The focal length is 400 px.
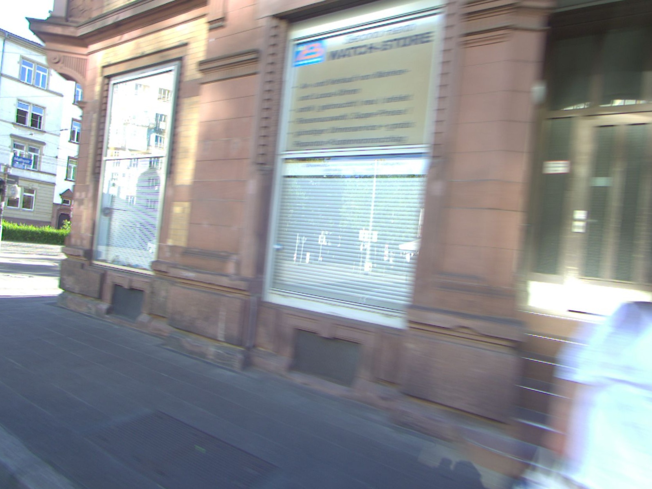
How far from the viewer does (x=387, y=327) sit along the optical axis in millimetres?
3938

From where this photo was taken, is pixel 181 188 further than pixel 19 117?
No

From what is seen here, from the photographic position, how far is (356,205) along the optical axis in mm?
4243

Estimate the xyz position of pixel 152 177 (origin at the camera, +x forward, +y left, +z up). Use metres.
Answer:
(6.41, 2.82, 1.04)

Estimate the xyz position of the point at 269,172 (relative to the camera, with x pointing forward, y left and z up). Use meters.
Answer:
(4.63, 0.65, 0.79)

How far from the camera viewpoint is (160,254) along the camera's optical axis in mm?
5735

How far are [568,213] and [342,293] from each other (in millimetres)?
2840

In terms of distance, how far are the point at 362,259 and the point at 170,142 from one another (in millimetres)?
3522

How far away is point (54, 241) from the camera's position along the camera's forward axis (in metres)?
28.9

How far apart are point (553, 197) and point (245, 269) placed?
373 centimetres

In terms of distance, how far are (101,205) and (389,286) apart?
16.8 ft

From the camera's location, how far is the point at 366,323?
4004 millimetres

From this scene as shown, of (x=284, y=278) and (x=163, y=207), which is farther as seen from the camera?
(x=163, y=207)

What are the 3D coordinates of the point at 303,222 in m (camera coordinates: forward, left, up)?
(4.57, 0.26, 0.24)

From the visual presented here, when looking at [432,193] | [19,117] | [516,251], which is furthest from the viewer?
[19,117]

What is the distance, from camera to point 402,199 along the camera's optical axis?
4.01m

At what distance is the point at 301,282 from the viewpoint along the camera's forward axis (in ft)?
14.9

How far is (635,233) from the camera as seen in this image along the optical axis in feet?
15.1

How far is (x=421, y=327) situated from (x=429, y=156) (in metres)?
1.50

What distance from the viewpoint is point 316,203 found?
4508mm

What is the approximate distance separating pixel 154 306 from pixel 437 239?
159 inches

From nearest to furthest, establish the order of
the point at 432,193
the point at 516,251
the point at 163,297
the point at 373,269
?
the point at 516,251 < the point at 432,193 < the point at 373,269 < the point at 163,297

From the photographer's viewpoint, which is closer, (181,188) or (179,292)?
(179,292)
